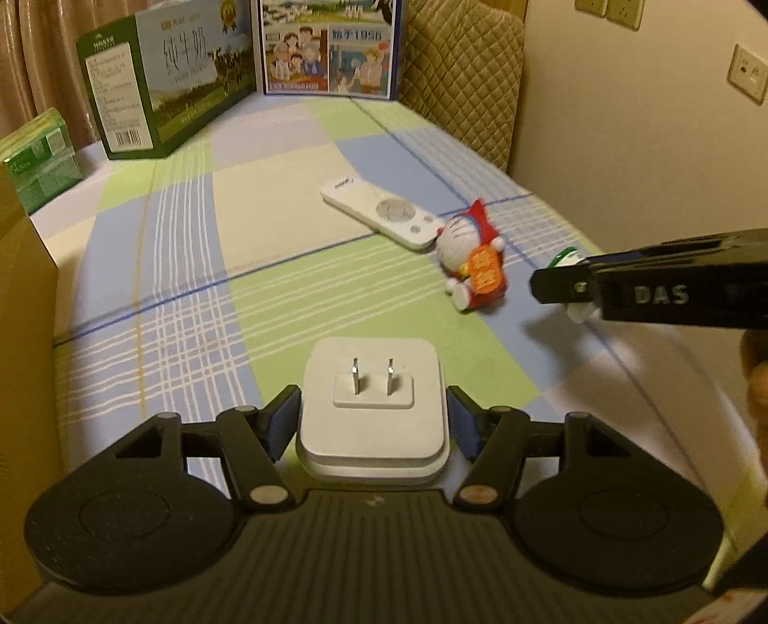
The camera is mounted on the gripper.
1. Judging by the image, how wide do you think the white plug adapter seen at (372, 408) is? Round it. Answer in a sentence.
The width across the white plug adapter seen at (372, 408) works out to 5 centimetres.
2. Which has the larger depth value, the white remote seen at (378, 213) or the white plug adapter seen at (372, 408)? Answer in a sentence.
Between the white remote seen at (378, 213) and the white plug adapter seen at (372, 408), the greater distance from the camera belongs to the white remote.
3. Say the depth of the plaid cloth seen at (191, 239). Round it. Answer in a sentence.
The plaid cloth seen at (191, 239) appears at a camera distance of 27 centimetres.
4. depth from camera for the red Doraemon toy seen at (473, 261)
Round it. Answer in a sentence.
Relative to the camera, the red Doraemon toy seen at (473, 261) sits at a depth of 22 centimetres.
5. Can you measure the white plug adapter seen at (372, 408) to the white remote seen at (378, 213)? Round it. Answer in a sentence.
The 3D distance between the white plug adapter seen at (372, 408) and the white remote seen at (378, 213) comes to 19 centimetres.
